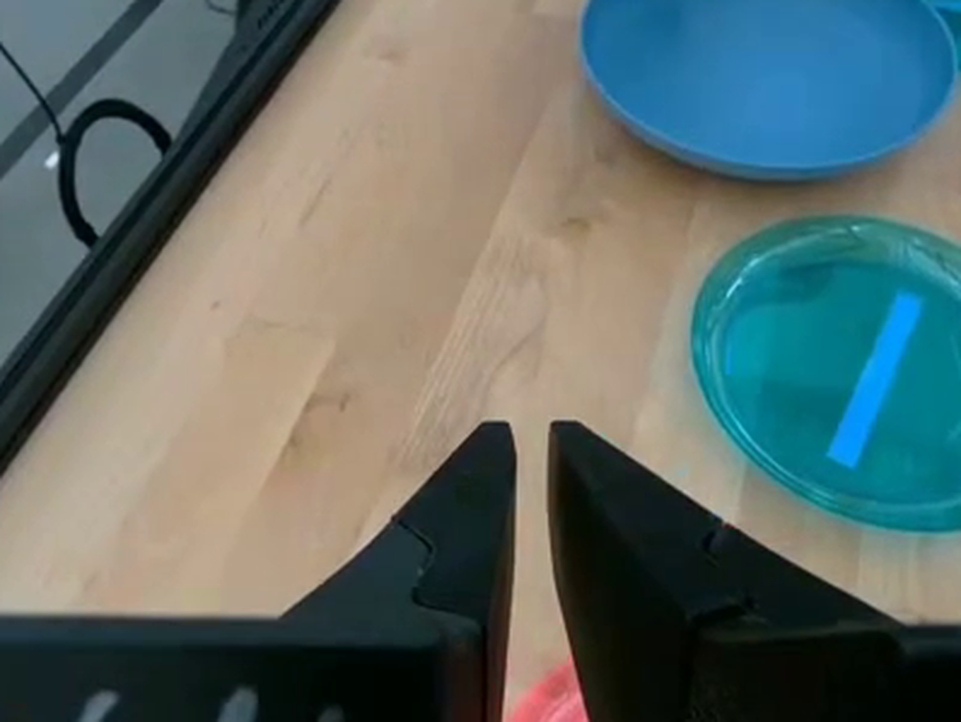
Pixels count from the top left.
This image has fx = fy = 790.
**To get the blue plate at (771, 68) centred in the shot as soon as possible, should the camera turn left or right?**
Right.

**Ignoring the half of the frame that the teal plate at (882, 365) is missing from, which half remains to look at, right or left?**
Right.

